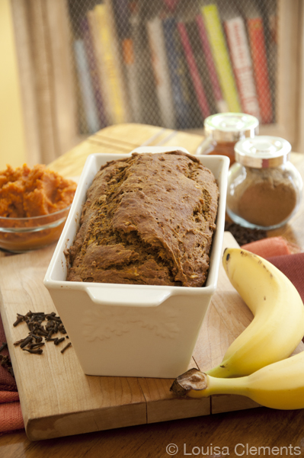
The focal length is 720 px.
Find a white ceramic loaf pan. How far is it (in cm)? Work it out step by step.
Location: (133, 309)
Opposite edges: (120, 375), (158, 148)
Apparent size = sqrt((158 - 120)^2 + (375 - 148)^2) = 230 px
True size ≈ 15.5 cm
Distance from the camera = focal length * true size / apparent size = 720 * 15.5 / 230 = 48.5 cm
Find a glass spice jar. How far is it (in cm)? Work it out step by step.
Location: (227, 132)
Opposite edges: (196, 151), (256, 117)
Apparent size = sqrt((256 - 196)^2 + (151 - 117)^2) = 69 px
True size ≈ 7.1 cm
Distance from the camera = focal length * true size / apparent size = 720 * 7.1 / 69 = 74.1 cm
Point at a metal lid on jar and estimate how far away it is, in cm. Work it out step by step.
Location: (262, 152)
Opposite edges: (235, 152), (290, 150)
Apparent size = sqrt((290 - 235)^2 + (152 - 150)^2) = 55 px
True size ≈ 5.2 cm
Distance from the camera = focal length * true size / apparent size = 720 * 5.2 / 55 = 68.1 cm
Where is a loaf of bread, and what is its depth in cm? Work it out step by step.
Location: (146, 222)
Opposite edges: (67, 277), (213, 177)
Apparent size = sqrt((213 - 67)^2 + (277 - 177)^2) = 177 px
True size ≈ 12.9 cm
Distance from the camera = focal length * true size / apparent size = 720 * 12.9 / 177 = 52.5 cm
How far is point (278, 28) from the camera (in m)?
1.086
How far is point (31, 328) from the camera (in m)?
0.567
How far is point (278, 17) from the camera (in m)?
1.076
